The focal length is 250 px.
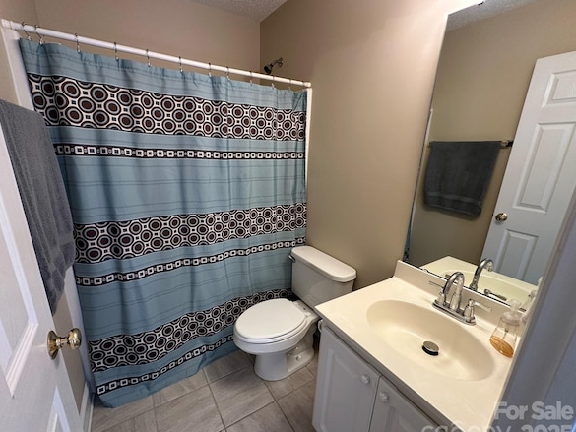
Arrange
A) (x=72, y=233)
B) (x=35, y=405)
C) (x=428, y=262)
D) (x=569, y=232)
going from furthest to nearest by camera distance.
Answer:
(x=428, y=262), (x=72, y=233), (x=35, y=405), (x=569, y=232)

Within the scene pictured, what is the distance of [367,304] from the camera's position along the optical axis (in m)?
1.13

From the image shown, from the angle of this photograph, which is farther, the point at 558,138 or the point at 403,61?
the point at 403,61

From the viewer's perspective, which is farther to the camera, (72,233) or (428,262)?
(428,262)

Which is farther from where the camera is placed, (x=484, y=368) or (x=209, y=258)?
(x=209, y=258)

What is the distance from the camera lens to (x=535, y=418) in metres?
0.37

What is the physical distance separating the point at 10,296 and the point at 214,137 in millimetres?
1210

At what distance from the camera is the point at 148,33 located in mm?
1779

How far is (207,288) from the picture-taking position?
1653 mm

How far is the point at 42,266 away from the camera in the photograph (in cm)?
76

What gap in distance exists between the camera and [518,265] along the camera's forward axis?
989 mm

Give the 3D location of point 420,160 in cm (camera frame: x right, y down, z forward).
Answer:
(63, -26, 124)

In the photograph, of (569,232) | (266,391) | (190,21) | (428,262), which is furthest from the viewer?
(190,21)

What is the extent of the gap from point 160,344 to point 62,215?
0.96 metres

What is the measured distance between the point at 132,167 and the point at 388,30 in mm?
1446

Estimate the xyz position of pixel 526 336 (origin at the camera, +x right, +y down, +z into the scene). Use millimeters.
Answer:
(359, 182, 391)

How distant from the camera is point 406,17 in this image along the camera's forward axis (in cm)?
123

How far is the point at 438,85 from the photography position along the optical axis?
115 centimetres

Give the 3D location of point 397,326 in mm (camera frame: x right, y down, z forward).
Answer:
(505, 515, 1185)

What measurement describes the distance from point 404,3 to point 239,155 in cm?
111

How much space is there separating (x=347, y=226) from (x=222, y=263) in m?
0.86

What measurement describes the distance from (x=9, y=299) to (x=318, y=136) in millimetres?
1661

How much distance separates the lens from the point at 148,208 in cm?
135
